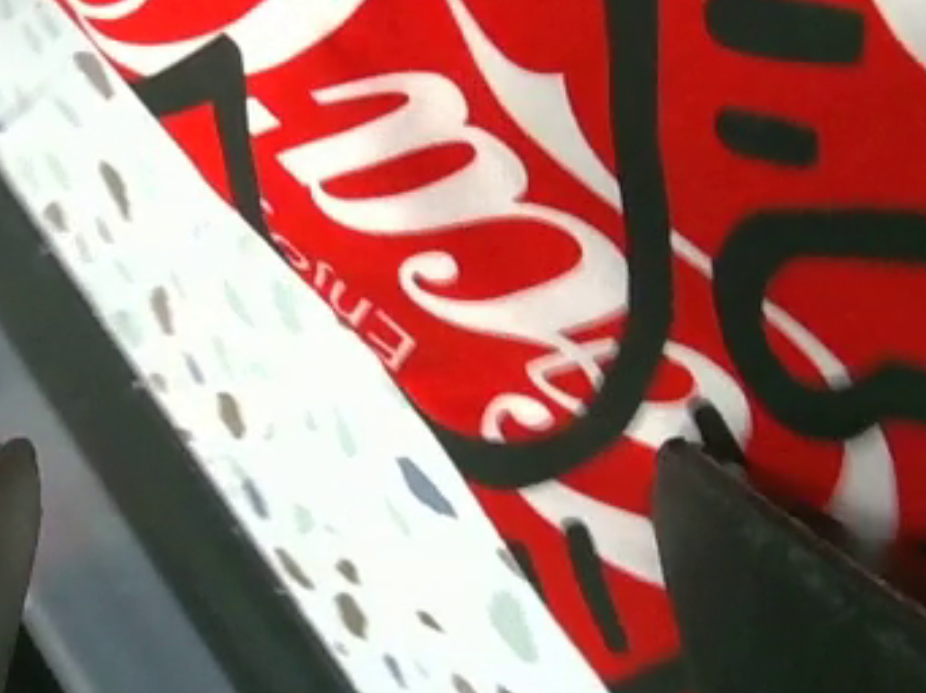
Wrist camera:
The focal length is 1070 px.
distance from camera to the t-shirt at (672,44)?
=> 0.116 m
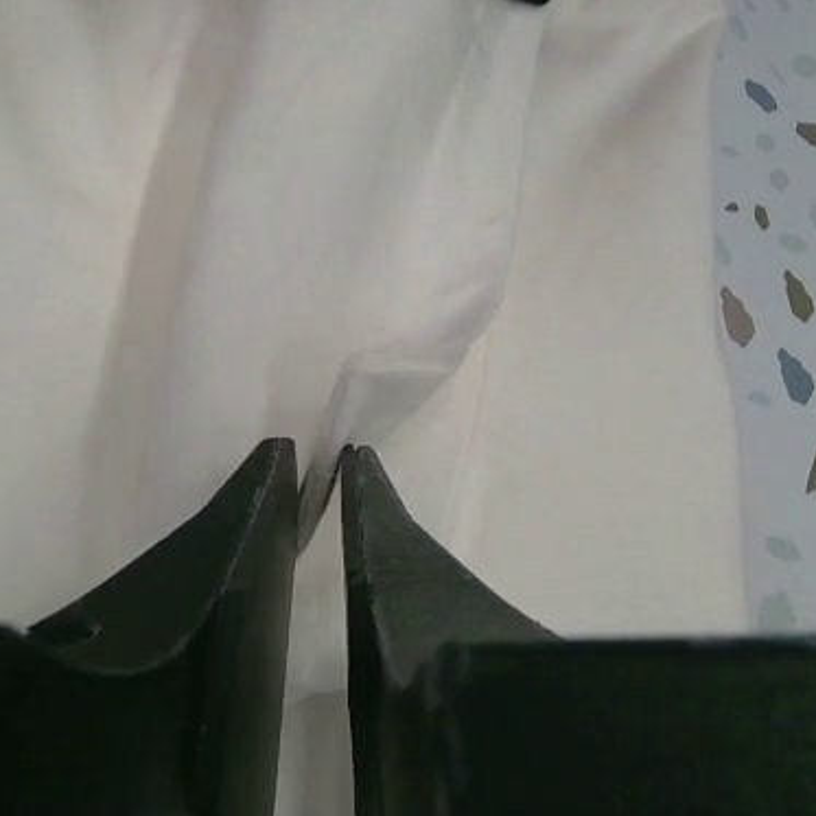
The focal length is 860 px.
distance from camera to the white fabric at (158,193)?
=> 0.228 m
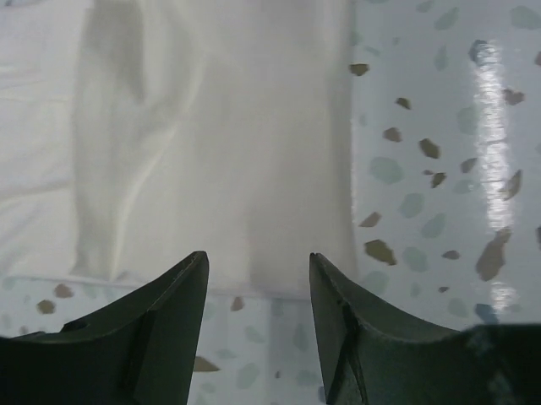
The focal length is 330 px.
distance from camera to the white fabric at (211,128)?
=> 0.241 m
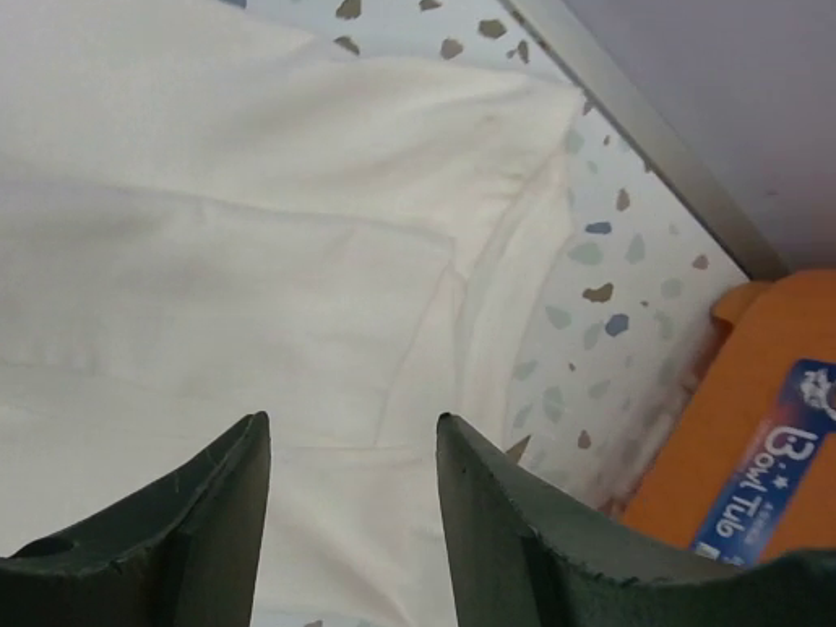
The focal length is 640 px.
distance from camera to the white fabric at (39,341)?
=> 0.248 m
